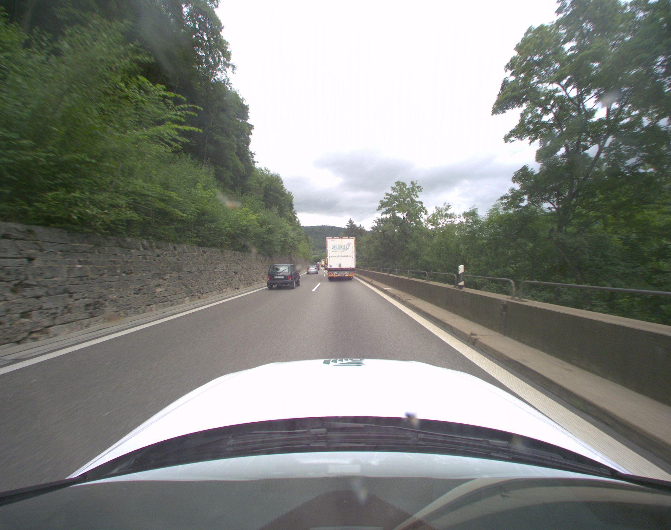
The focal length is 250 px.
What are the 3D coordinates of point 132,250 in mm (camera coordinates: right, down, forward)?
(-6633, -424, 8023)

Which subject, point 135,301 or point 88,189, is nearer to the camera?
point 88,189

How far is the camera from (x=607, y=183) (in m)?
9.50

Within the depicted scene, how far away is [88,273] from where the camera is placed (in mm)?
6406

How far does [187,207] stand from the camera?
10.9 m

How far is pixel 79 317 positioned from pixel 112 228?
2.81 meters

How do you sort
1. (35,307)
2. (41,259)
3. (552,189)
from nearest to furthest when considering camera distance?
(35,307)
(41,259)
(552,189)

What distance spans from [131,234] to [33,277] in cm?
333

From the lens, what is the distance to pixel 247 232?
59.4 ft

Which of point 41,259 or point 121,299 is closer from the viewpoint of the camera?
point 41,259

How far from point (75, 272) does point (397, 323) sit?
26.4ft

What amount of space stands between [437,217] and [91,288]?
3339 centimetres

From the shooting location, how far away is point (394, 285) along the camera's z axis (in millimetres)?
14549

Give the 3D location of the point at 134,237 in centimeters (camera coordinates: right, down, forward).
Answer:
(-684, -86, 834)

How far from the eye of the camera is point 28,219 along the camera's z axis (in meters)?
5.56

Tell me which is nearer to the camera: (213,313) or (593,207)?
(213,313)

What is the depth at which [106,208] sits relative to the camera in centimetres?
662

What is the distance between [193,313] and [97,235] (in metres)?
3.35

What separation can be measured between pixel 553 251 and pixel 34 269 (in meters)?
16.3

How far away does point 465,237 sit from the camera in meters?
15.9

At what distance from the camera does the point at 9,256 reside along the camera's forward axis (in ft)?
16.2

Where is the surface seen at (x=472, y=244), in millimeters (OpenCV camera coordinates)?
(8060, -1158, 15271)

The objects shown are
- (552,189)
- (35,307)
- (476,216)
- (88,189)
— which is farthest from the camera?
(476,216)
